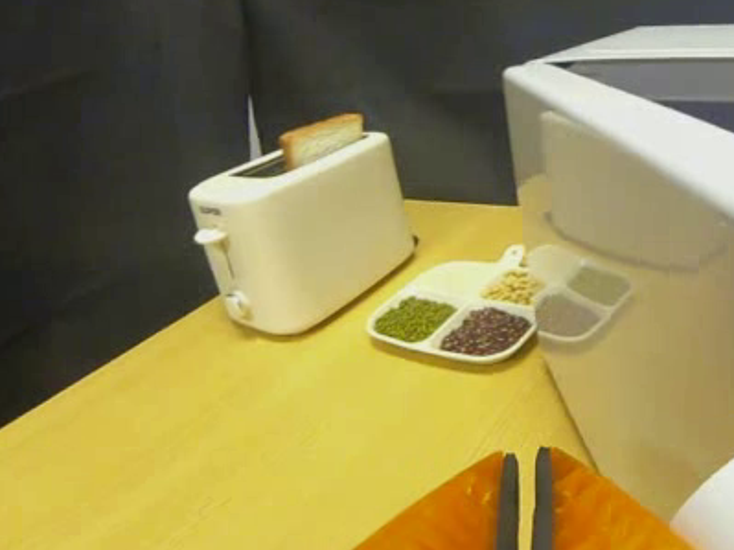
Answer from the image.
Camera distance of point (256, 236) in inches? 20.1 inches, roughly.
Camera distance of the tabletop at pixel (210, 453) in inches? 16.9 inches, roughly.
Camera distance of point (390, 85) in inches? 33.2 inches, roughly.
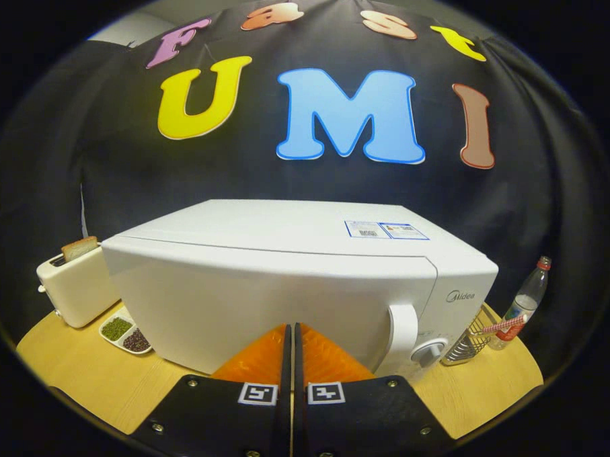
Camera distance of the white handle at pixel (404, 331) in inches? 4.9 inches, roughly.
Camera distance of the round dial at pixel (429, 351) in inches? 6.1 inches, roughly.
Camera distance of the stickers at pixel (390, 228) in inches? 8.8 inches, roughly.
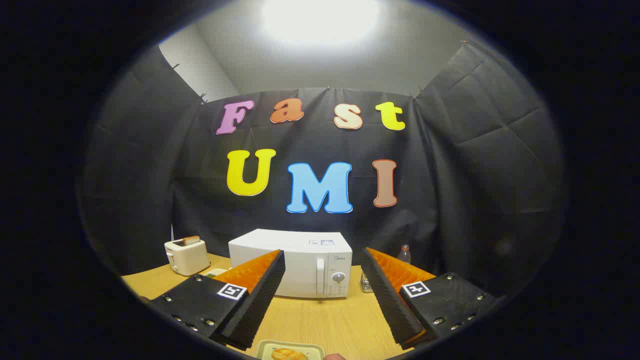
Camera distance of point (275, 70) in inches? 69.0 inches, roughly.
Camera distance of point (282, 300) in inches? 16.1 inches, roughly.
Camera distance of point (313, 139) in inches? 35.9 inches, roughly.
